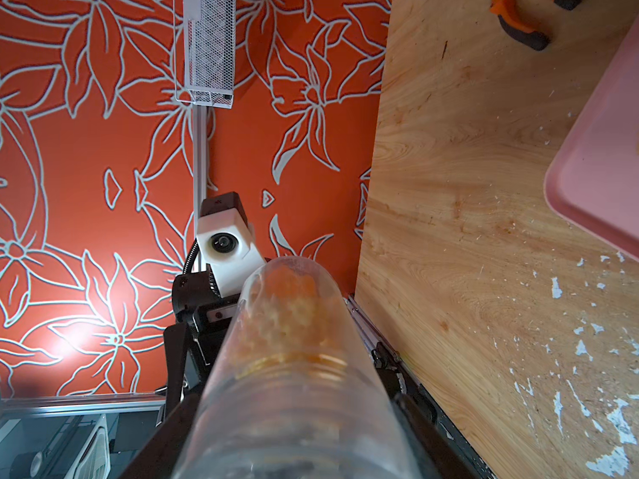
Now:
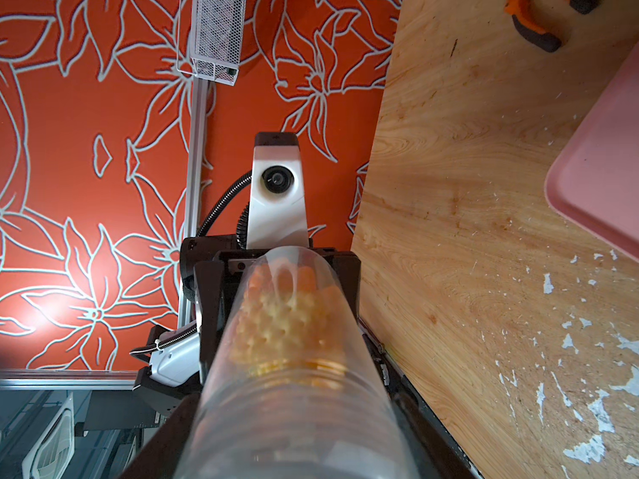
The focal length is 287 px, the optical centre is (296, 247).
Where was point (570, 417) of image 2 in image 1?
[590, 427]
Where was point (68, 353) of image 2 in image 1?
[94, 378]
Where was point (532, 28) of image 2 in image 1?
[518, 28]
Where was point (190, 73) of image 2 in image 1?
[189, 101]
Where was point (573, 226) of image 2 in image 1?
[576, 228]
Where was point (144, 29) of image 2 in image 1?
[143, 65]
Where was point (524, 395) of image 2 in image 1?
[542, 404]
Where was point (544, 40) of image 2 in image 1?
[532, 38]
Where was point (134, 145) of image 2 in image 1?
[142, 175]
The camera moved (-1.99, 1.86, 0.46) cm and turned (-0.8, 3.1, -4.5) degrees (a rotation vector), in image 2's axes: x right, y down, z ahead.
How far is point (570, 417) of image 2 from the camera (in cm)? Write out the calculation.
In image 1: (590, 427)
Lens distortion: small, but non-square pixels can throw off triangulation
Depth by eye ≈ 26.6 cm
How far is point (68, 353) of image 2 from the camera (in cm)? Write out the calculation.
In image 1: (94, 378)
Lens distortion: small, but non-square pixels can throw off triangulation
Depth by eye ≈ 74.1 cm
